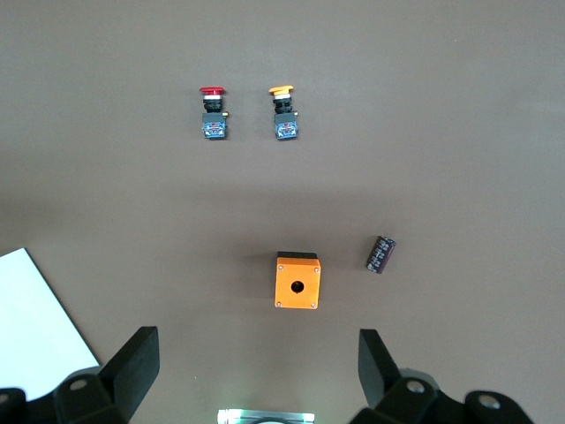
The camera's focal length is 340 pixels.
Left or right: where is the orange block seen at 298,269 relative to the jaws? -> right
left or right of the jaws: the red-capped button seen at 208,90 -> left
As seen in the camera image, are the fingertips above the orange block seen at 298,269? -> no
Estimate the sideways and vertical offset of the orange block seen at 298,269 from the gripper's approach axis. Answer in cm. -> right: 3.7 centimeters, down: 7.8 centimeters
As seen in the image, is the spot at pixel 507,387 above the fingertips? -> no
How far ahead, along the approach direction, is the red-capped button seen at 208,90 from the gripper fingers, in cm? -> 38.5 centimeters
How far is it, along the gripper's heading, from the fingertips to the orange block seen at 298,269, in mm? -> 389 millimeters
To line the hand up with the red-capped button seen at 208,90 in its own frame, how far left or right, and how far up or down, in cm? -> left: 10.2 centimeters, up: 20.5 centimeters
